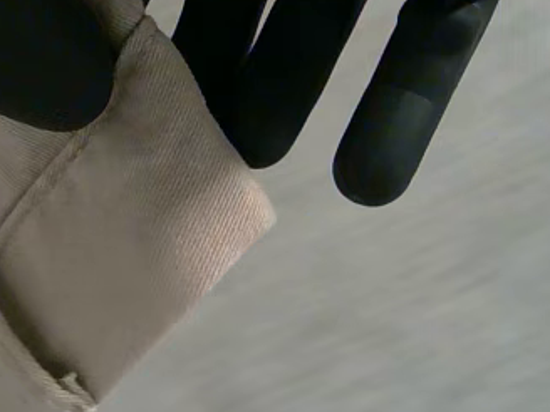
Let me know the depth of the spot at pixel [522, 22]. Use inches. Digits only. 22.0
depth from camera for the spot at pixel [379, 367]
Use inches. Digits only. 20.7
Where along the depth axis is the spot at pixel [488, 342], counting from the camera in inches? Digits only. 20.8
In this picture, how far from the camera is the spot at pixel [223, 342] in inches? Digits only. 20.9
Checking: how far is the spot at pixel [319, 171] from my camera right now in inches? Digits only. 21.5
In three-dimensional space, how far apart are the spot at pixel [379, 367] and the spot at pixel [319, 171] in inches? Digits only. 6.2
